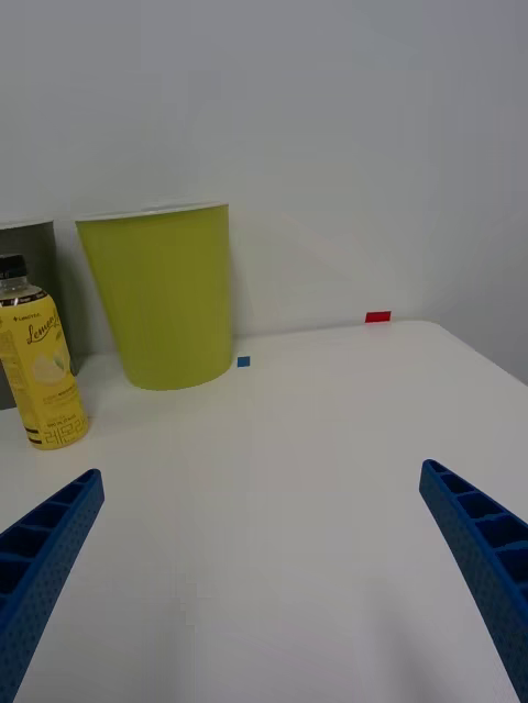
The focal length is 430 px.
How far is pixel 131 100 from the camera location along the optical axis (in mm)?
582

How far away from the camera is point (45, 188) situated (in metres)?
0.620

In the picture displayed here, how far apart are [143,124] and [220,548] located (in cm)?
55.7

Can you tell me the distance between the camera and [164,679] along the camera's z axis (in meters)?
0.240

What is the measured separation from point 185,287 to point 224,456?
21.5 centimetres

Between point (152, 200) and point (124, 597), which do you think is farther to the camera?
point (152, 200)

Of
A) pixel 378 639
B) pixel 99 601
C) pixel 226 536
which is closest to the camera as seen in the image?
pixel 378 639

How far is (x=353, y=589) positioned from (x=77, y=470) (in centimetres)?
28.7

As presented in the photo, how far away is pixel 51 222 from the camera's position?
562 mm

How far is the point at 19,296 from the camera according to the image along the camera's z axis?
415mm

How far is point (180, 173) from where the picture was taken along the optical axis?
62.8 cm

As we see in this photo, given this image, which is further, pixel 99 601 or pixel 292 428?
pixel 292 428

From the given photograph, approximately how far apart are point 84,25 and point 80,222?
26.8cm

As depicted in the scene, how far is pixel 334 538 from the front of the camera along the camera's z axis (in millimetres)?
323

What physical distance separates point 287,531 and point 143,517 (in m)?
0.122

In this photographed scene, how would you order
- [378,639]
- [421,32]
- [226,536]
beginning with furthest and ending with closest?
[421,32] → [226,536] → [378,639]

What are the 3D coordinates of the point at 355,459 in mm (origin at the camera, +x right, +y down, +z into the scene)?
(89, 102, 409)

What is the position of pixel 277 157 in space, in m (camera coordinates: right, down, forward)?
(0.022, -0.286, 0.630)

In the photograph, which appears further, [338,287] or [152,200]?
[338,287]

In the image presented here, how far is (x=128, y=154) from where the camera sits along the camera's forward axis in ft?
2.002

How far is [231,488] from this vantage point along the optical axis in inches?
15.23

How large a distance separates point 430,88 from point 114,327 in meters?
0.556

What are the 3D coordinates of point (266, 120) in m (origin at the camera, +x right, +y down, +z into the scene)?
(0.006, -0.330, 0.607)
